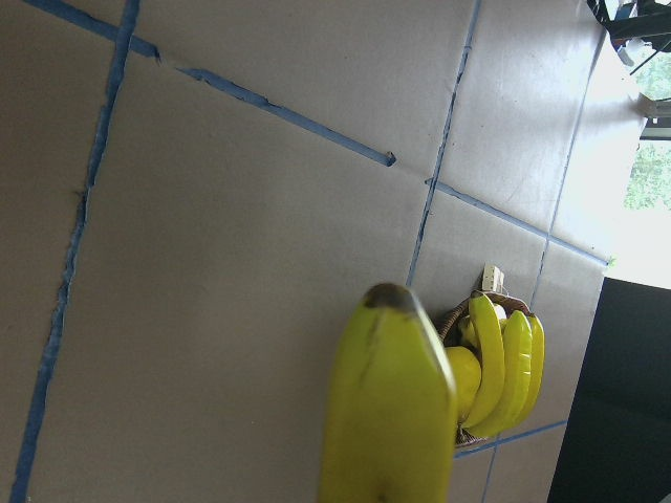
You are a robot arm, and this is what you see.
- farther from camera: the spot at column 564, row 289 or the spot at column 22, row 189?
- I think the spot at column 564, row 289.
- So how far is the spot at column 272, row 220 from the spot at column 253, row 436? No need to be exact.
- About 21 cm apart.
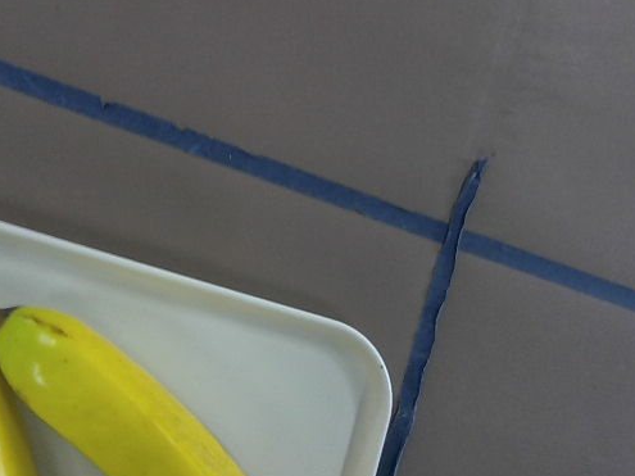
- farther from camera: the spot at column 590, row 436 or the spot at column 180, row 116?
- I think the spot at column 590, row 436.
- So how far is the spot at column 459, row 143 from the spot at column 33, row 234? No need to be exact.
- About 19 cm apart.
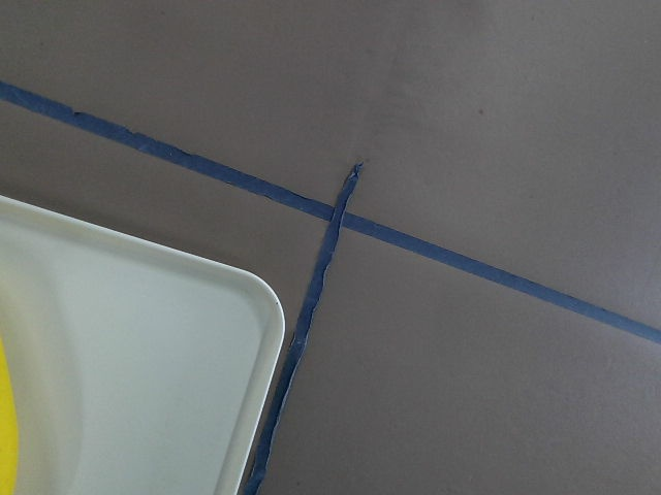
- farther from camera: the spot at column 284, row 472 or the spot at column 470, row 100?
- I think the spot at column 470, row 100.
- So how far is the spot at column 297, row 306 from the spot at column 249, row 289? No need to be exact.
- About 3 cm apart.
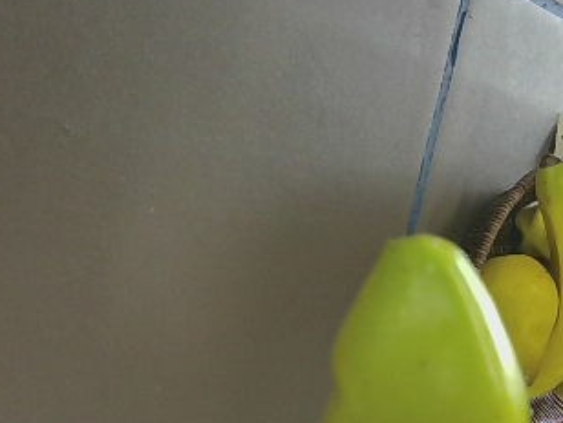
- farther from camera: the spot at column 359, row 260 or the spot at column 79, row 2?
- I think the spot at column 359, row 260.
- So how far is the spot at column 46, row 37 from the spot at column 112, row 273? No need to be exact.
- About 12 cm apart.
